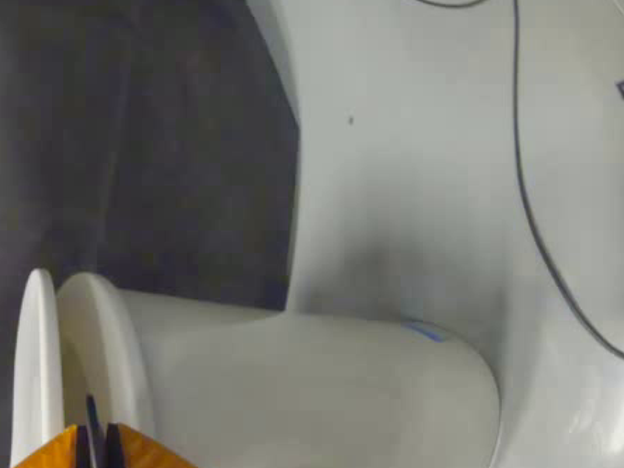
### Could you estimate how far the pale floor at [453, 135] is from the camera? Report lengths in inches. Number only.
15.9

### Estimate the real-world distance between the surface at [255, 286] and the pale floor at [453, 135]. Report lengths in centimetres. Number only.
34.4

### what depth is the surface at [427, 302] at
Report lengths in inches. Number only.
16.4

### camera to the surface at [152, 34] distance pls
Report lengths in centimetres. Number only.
47.3

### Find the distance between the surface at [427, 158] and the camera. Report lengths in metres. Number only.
0.432

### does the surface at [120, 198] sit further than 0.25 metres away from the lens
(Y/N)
Y.

